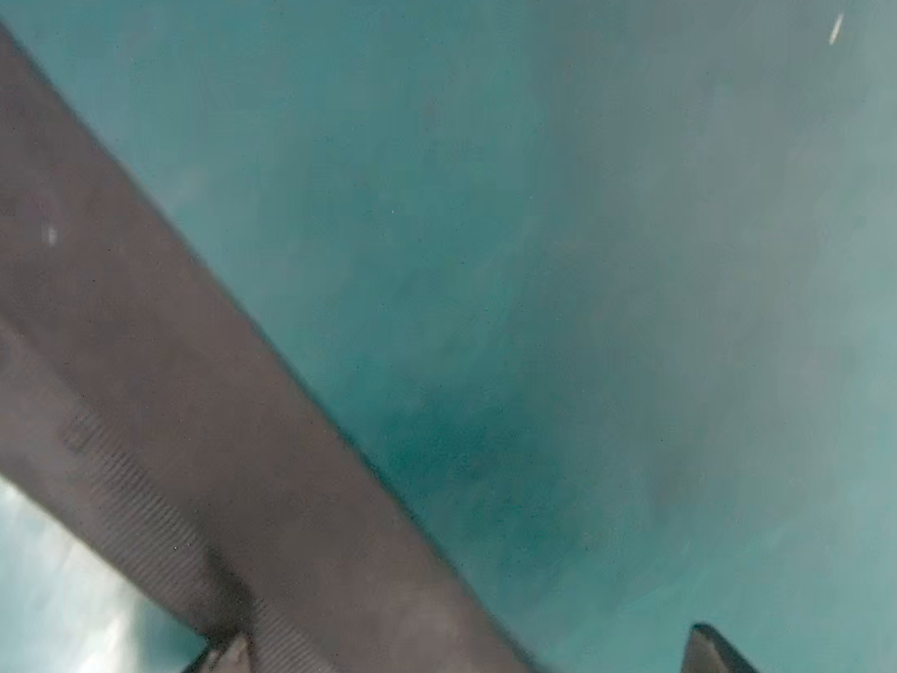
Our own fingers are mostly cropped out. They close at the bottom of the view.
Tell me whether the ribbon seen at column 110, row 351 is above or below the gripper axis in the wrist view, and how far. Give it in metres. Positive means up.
0.050
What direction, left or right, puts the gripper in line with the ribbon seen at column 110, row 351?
left
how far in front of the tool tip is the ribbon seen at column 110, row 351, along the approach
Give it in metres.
0.014
